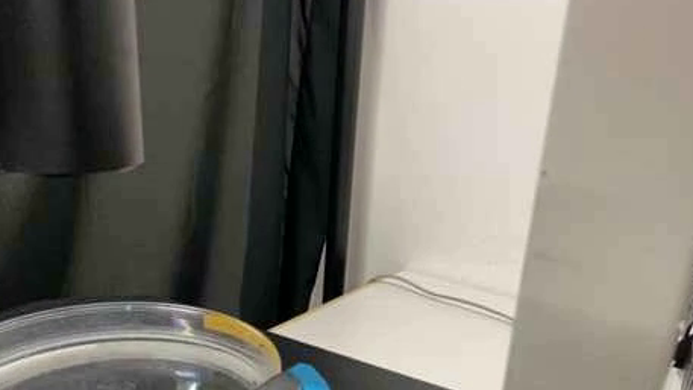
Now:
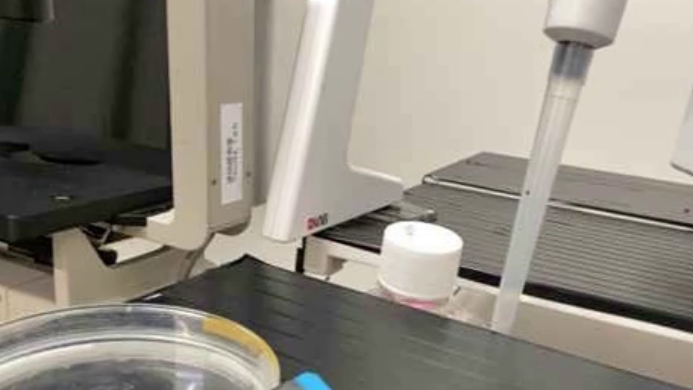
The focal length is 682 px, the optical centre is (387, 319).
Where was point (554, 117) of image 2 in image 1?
out of view
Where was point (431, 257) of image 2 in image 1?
out of view
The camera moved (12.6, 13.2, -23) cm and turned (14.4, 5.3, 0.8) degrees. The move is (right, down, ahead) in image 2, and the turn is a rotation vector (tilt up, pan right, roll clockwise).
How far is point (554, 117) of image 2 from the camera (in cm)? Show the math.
Match in image 1: out of view, so can't triangulate
Depth by eye ≈ 32.5 cm
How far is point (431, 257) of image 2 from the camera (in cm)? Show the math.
Match in image 1: out of view, so can't triangulate
Depth by eye ≈ 31.1 cm
